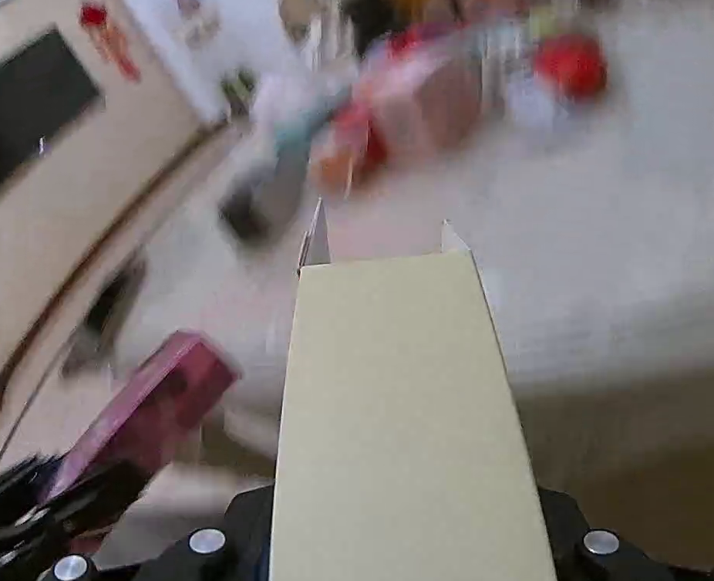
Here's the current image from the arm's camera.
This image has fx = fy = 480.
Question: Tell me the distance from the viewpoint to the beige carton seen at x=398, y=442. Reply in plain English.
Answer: It's 8.1 centimetres away.

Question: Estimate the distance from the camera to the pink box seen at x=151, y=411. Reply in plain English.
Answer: The pink box seen at x=151, y=411 sits about 17.5 centimetres away.

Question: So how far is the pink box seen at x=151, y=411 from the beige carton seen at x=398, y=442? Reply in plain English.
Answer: It's about 13.3 centimetres.

